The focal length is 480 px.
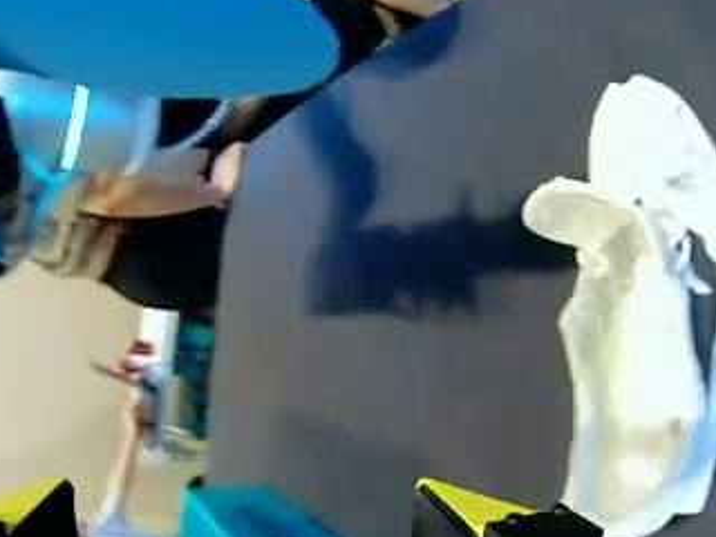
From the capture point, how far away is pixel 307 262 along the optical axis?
27.67 inches

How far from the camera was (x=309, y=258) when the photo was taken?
0.700m

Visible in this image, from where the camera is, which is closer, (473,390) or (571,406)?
(571,406)

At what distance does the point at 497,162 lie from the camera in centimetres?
43.3

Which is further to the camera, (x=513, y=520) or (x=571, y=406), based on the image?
(x=571, y=406)

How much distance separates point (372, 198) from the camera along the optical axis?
58.9 centimetres

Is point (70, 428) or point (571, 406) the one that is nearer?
point (571, 406)

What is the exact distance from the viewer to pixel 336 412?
58.3 cm

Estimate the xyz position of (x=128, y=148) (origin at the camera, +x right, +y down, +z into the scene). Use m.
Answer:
(-0.205, -0.115, 0.389)

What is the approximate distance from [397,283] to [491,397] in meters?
0.179

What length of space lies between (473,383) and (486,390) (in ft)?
0.057

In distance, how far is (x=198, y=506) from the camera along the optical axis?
573 millimetres

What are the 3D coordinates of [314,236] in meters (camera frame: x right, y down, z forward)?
(-0.063, -0.048, 0.695)

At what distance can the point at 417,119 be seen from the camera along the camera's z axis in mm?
533

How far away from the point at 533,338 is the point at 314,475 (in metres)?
0.374

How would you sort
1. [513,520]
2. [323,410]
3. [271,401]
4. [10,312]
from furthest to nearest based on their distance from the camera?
[10,312] → [271,401] → [323,410] → [513,520]

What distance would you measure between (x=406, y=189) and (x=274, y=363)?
373 mm

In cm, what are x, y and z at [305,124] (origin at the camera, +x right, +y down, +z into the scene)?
(-8.0, -24.3, 76.8)

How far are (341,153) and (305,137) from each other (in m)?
0.127

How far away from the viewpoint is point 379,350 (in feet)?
1.773

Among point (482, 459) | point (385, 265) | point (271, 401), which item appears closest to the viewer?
point (482, 459)

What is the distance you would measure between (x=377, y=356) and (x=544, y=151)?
0.964ft

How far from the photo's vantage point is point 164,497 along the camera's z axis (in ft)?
7.375
